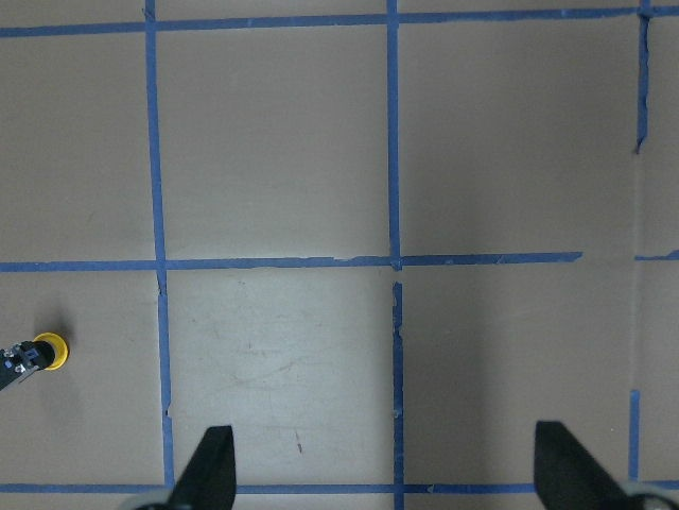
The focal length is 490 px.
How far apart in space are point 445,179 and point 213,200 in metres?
0.234

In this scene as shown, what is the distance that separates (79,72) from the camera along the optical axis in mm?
495

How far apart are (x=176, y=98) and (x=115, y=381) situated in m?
0.300

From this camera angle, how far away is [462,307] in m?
0.500

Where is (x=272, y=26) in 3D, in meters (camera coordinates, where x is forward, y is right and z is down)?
(0.486, -0.070, -0.228)

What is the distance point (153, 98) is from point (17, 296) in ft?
0.826

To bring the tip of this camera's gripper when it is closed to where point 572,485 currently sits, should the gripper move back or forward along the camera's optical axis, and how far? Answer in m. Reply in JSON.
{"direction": "back", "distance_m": 0.040}

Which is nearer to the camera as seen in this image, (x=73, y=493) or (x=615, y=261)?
(x=615, y=261)

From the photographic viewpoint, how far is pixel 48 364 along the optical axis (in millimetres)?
486

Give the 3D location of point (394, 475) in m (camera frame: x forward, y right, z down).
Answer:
(0.515, 0.054, 0.228)

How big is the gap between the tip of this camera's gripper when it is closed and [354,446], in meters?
0.380

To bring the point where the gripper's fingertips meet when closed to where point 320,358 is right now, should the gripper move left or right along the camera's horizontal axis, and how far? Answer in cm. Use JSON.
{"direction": "left", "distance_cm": 3.5}

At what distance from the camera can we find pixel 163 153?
0.498m

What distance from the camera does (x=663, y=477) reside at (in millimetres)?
507

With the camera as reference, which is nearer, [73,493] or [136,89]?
[136,89]

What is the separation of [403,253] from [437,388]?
144mm

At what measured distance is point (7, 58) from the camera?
49.6 centimetres

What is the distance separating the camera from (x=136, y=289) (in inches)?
20.04

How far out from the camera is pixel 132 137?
49.8cm

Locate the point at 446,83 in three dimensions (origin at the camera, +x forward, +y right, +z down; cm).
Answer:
(48.5, 10.2, -17.1)

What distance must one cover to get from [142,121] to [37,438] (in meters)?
0.354

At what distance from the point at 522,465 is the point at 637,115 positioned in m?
0.371

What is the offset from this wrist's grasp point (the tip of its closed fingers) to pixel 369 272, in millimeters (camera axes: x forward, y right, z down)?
(340, 15, -42)

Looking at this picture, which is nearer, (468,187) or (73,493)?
(468,187)

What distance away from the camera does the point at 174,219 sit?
503mm
